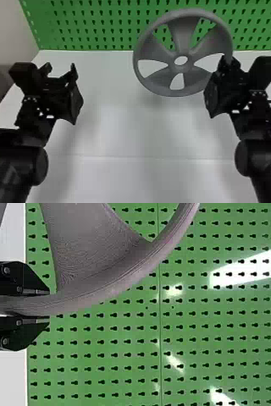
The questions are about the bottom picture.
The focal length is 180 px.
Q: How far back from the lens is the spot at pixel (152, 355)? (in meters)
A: Around 0.694 m.
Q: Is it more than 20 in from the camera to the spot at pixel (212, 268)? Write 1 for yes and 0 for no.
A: 1
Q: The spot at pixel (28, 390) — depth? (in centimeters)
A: Depth: 63.9 cm.
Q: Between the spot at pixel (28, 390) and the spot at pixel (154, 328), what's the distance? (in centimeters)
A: It's about 52.2 cm.
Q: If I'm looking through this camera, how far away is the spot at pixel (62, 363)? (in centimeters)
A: Its depth is about 65.8 cm.
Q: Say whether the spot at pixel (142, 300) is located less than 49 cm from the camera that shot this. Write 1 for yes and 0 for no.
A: 0
